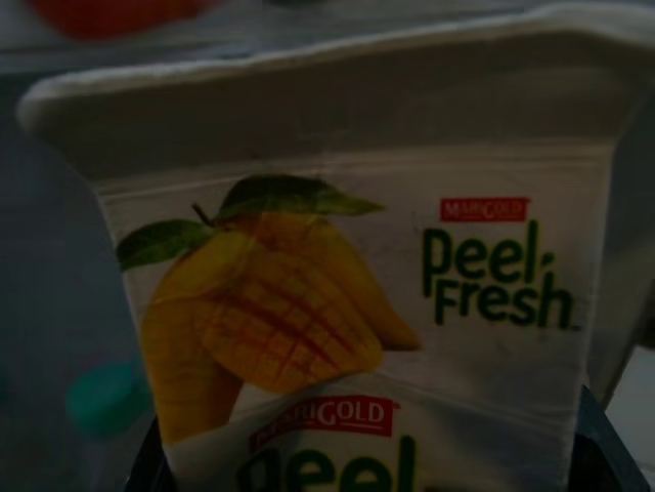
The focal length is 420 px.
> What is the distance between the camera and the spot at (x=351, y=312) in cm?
6.2
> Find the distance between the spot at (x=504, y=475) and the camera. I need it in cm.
6.5
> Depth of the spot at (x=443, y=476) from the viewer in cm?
6.7
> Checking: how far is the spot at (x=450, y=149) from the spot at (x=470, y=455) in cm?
4.8
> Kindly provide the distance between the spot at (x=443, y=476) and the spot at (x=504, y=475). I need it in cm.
0.9
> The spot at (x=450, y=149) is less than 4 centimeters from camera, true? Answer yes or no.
no
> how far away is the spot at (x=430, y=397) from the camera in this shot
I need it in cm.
6.4
